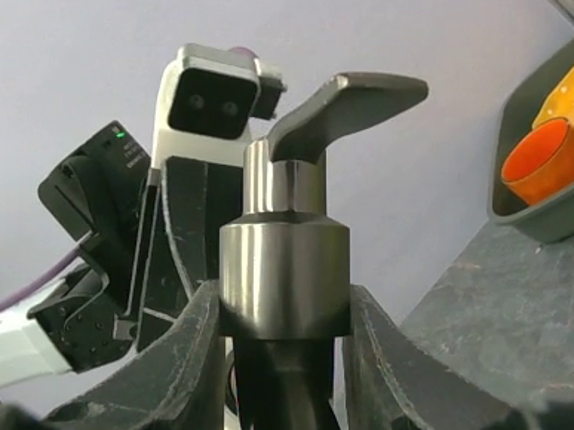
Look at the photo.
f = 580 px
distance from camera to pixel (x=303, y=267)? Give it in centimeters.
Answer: 12 centimeters
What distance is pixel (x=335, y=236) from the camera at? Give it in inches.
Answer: 5 inches
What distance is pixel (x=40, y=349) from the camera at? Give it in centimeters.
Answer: 41 centimeters
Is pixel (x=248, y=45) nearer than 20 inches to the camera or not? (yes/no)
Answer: No
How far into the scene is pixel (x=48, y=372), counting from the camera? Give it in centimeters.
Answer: 42 centimeters
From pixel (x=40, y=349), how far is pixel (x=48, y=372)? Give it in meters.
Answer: 0.02 meters
